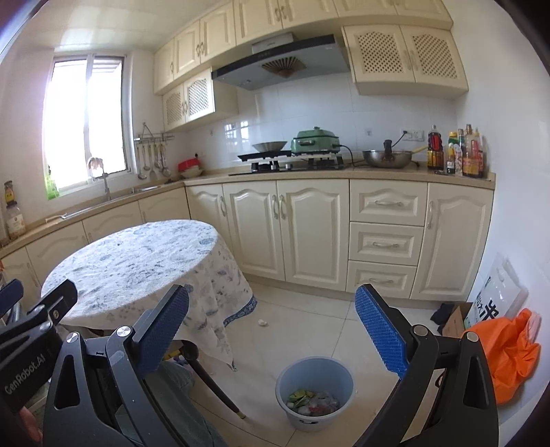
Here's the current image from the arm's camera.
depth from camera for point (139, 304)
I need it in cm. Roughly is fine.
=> About 27 centimetres.
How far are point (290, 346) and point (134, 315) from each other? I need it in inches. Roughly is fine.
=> About 32 inches.
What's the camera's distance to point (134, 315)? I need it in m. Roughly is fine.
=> About 0.26 metres.
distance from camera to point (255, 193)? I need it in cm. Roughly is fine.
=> About 119 centimetres.
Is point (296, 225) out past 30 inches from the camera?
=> Yes.
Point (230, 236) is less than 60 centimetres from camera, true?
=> No.
